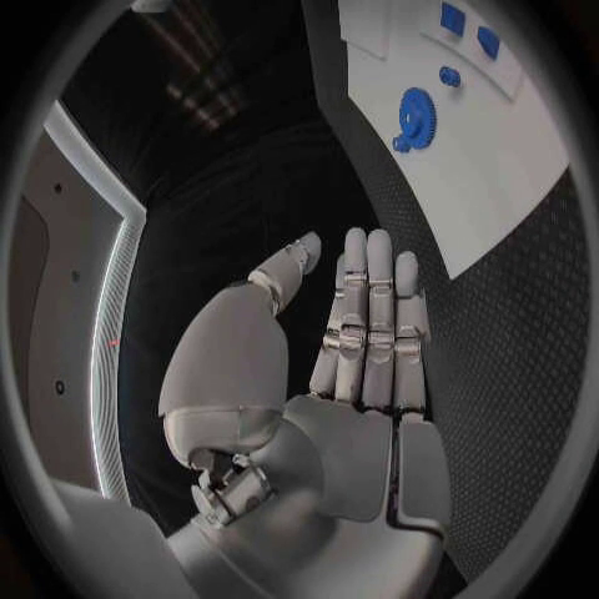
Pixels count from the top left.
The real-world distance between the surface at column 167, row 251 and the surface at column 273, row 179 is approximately 95 centimeters.
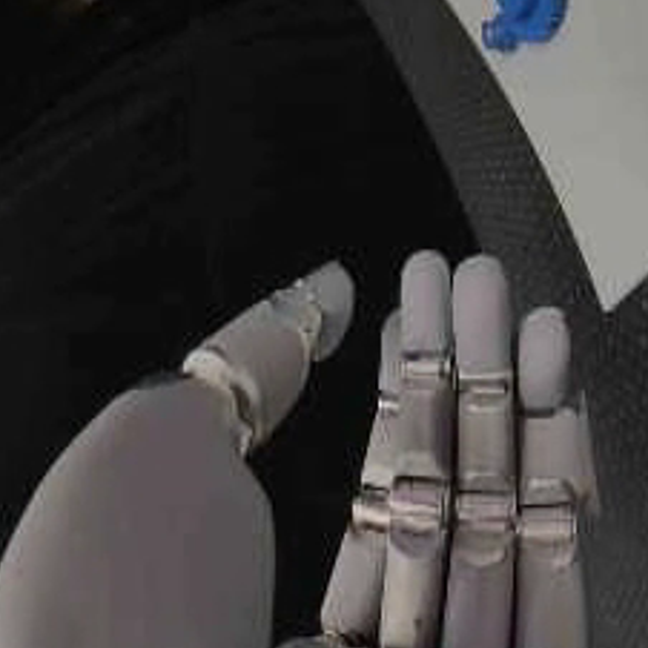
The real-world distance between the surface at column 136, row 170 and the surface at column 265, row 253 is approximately 53 centimeters.
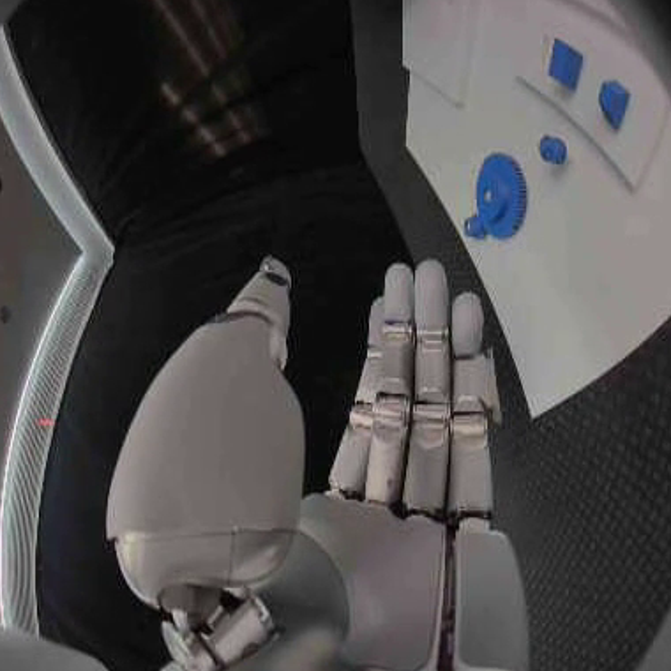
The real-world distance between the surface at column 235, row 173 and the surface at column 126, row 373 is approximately 116 centimeters.
